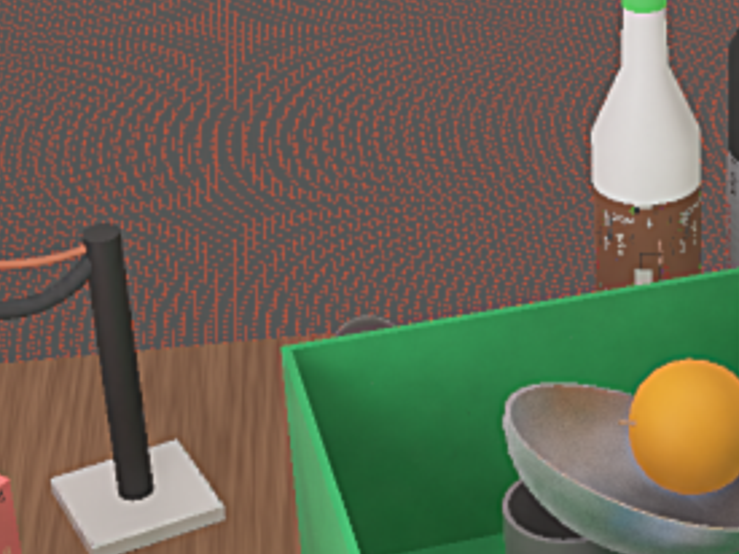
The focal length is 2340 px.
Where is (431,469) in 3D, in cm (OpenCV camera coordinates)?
(4.0, 12.2, 150.3)

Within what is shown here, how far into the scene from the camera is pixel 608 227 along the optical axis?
1.629 meters

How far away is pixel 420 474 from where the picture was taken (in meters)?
1.503

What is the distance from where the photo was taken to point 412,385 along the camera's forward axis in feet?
4.819

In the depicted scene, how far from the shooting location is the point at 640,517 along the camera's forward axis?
1.251 metres

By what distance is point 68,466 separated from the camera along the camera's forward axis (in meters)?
1.650

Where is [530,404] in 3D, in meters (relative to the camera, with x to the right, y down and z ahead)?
(0.094, 0.075, 1.369)

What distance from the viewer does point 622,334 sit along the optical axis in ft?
4.865

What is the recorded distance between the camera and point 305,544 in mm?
1487

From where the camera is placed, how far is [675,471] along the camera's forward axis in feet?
4.372

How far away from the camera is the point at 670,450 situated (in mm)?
1327
